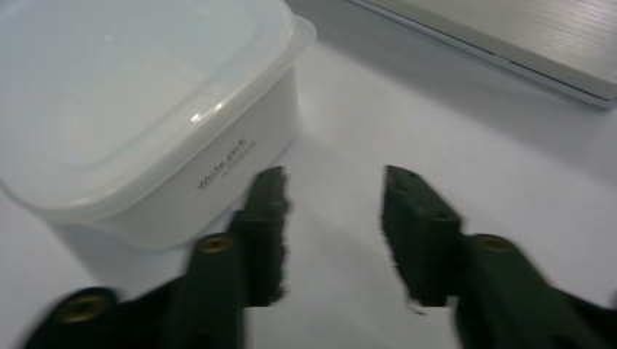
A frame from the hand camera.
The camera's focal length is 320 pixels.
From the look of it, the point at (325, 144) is 168 millimeters from the camera.
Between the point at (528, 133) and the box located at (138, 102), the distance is 181 millimeters.
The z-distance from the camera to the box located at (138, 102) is 108 millimeters.
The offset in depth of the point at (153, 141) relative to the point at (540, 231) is -40 millimeters.
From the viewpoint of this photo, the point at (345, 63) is 195 millimeters away.
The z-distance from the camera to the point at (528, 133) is 163 millimeters.
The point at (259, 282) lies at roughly 78 millimeters from the camera.
